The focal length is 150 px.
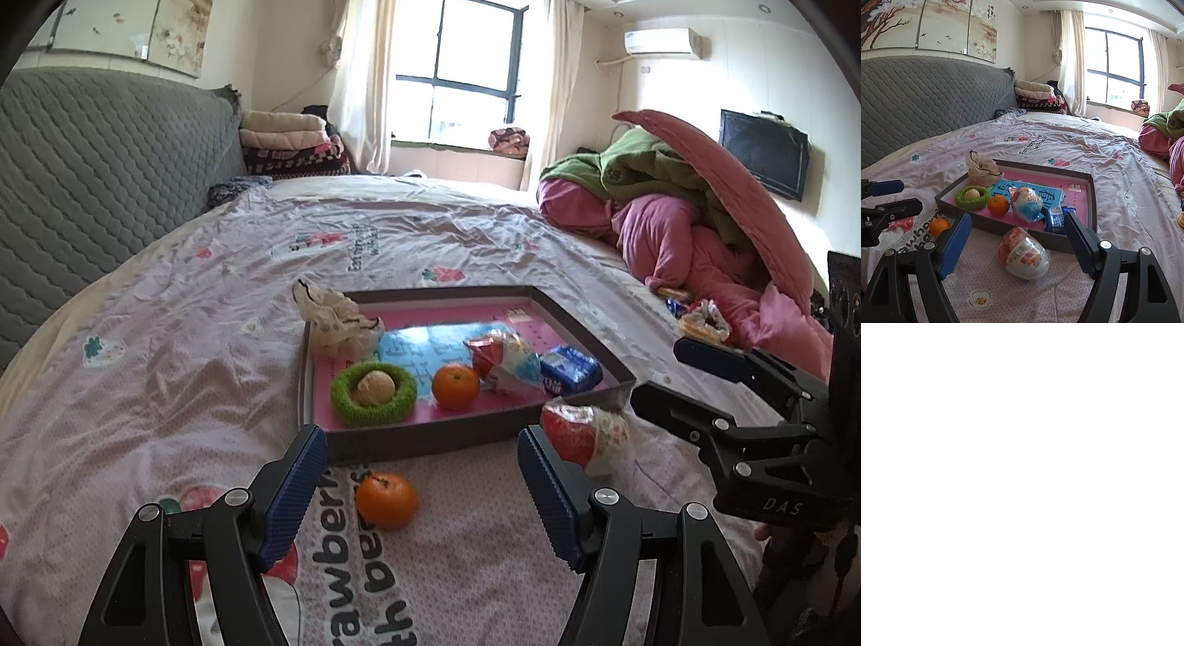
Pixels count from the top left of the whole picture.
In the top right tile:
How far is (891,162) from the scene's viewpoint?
0.43 metres

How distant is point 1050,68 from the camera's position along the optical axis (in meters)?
2.40

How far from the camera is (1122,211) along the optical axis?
27.0 cm

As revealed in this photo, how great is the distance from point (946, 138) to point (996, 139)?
10.40 inches

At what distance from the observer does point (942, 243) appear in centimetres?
7.0

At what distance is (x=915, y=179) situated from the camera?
0.38 meters

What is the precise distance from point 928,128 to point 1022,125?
581 mm

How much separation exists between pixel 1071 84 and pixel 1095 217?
263.9 centimetres

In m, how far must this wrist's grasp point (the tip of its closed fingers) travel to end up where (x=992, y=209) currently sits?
0.14

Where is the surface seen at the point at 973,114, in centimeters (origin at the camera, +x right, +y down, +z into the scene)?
(-39.3, -38.5, 115.4)

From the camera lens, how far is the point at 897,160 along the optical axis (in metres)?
0.47

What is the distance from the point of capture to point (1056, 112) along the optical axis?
189.6 centimetres

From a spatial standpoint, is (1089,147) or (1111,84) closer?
(1089,147)

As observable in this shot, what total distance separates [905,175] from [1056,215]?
0.46 meters

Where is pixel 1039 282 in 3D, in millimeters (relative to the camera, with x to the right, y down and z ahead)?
(22, 152, 147)

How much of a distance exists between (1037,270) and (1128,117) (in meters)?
3.06

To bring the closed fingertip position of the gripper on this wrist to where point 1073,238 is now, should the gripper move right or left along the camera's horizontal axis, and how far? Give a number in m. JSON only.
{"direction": "right", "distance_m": 0.038}

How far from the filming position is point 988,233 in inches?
9.03

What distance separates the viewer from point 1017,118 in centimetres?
117.8

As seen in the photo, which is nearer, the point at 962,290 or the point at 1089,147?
the point at 962,290

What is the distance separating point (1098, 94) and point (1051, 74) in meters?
1.24

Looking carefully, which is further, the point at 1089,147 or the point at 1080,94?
the point at 1080,94

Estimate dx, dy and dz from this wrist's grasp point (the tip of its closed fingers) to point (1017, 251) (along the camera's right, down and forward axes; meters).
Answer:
(-0.003, 0.055, 0.026)

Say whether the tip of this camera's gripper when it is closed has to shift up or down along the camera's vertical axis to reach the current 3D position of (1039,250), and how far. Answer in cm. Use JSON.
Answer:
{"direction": "down", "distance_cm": 5.5}

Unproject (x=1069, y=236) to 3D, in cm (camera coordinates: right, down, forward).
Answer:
(3.5, 5.4, 9.8)

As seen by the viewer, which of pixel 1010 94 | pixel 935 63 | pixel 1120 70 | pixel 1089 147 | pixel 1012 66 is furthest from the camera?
pixel 1120 70

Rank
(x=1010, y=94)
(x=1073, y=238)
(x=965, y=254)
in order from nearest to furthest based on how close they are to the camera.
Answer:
(x=1073, y=238), (x=965, y=254), (x=1010, y=94)
